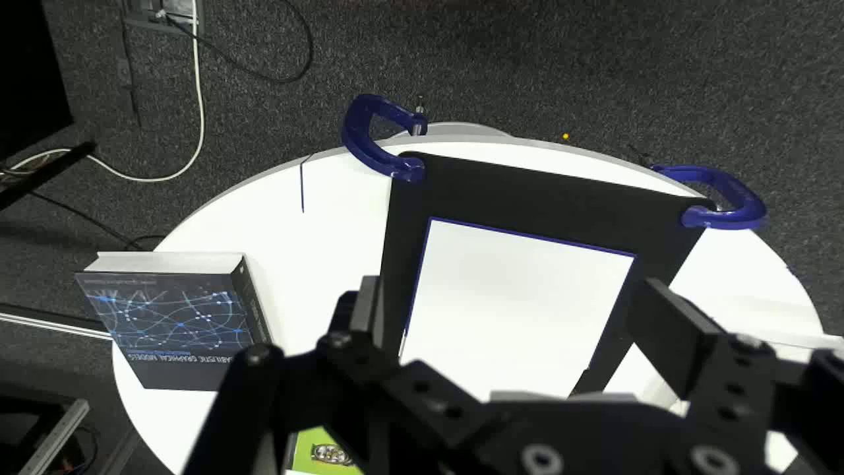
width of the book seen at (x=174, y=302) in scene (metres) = 0.218
